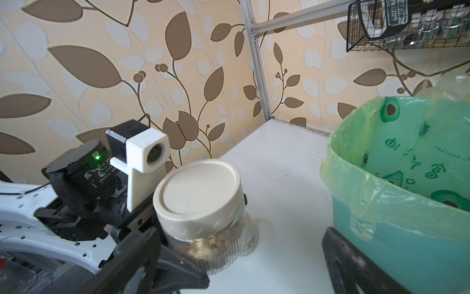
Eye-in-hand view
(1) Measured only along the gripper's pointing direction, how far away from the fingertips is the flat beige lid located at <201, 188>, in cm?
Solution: 5.4cm
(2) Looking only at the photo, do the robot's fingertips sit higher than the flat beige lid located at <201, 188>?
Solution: no
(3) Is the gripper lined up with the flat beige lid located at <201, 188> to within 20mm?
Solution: no
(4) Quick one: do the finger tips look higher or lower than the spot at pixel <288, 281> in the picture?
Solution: higher
